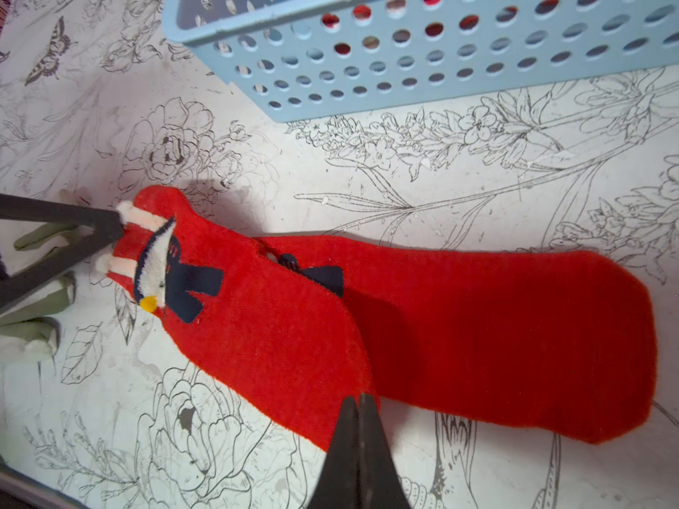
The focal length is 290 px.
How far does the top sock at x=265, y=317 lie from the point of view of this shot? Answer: Roughly 7.0 inches.
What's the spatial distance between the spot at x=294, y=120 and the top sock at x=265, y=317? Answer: Roughly 5.1 inches.
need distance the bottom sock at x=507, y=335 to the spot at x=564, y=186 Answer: Roughly 3.2 inches.
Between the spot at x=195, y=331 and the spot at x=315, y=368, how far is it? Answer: Roughly 3.4 inches.
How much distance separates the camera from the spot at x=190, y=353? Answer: Roughly 7.6 inches.
